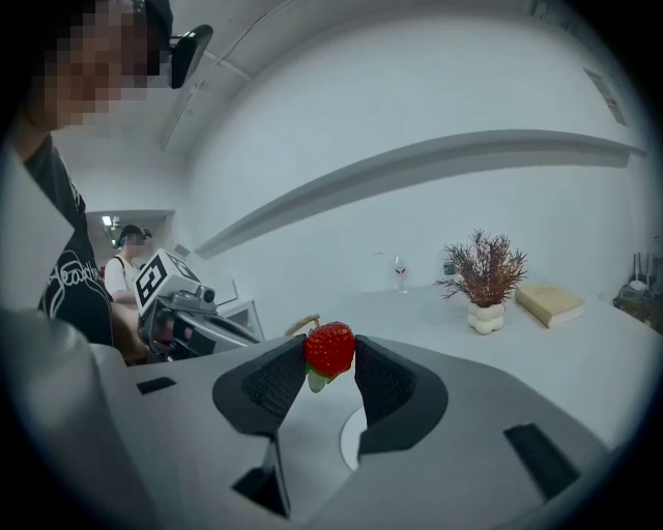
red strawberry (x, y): column 328, row 349
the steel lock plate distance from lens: Can't see any steel lock plate.
